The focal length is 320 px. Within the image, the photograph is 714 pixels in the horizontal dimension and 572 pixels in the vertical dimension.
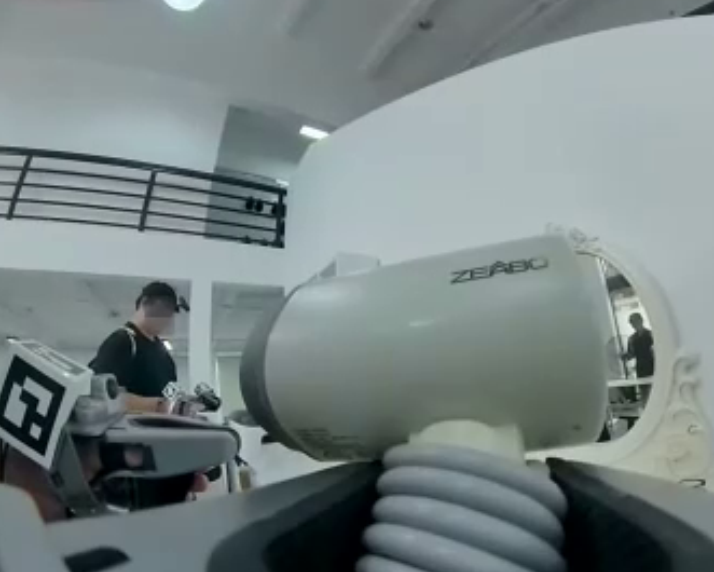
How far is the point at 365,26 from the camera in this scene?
446.9cm

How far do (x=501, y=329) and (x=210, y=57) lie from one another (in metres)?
5.879

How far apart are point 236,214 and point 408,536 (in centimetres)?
454.7

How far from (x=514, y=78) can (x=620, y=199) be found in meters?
0.748

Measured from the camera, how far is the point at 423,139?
159.9 centimetres

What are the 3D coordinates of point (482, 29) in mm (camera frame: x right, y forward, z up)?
(1625, 4102, 4066)

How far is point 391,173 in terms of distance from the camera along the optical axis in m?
1.844

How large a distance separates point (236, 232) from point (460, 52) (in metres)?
4.350

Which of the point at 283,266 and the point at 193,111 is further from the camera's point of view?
the point at 193,111

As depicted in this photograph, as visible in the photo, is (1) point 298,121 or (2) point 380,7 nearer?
(2) point 380,7

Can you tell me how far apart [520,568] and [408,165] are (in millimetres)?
1796

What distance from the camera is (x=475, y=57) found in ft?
15.011

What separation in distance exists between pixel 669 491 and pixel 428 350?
77 millimetres

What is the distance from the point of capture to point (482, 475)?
71mm

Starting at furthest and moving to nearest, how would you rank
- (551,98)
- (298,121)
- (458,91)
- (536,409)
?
(298,121) > (458,91) > (551,98) > (536,409)

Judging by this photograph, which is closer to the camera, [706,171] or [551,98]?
[706,171]

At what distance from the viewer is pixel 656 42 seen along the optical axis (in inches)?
22.58

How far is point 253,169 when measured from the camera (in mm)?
5226

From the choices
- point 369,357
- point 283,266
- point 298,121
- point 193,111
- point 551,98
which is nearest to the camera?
point 369,357

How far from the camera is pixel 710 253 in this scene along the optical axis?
0.448 metres

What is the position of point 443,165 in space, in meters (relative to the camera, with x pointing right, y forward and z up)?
(0.368, 1.409, 0.559)

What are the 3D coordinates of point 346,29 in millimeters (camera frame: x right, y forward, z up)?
(-422, 4520, 3953)

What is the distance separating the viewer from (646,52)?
23.88 inches
